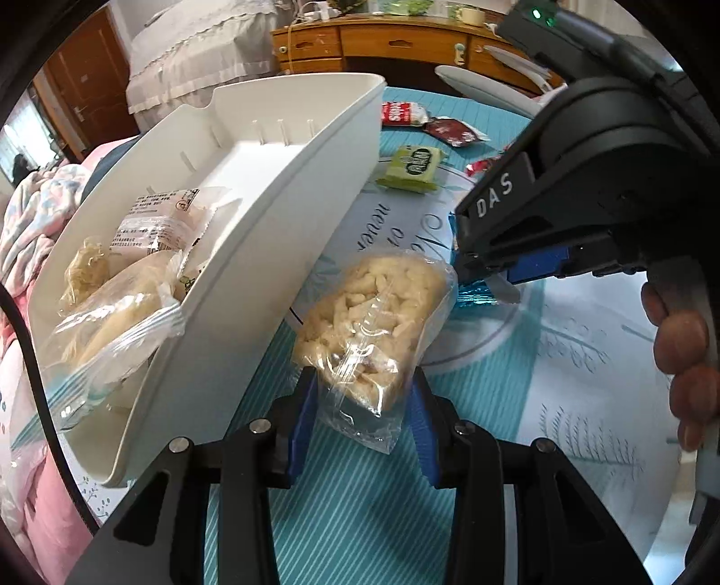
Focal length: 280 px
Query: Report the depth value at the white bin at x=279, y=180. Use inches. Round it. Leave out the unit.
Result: 4
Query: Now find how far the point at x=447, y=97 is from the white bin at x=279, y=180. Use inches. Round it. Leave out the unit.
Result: 14
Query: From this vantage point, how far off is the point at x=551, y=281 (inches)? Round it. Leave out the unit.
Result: 7
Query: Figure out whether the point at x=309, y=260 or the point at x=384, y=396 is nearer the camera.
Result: point at x=384, y=396
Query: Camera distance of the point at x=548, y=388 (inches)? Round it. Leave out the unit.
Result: 6
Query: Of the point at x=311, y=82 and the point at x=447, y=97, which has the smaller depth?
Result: point at x=311, y=82
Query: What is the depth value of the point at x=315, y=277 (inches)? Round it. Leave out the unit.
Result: 7
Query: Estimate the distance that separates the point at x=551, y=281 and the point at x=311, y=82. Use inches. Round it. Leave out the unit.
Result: 10
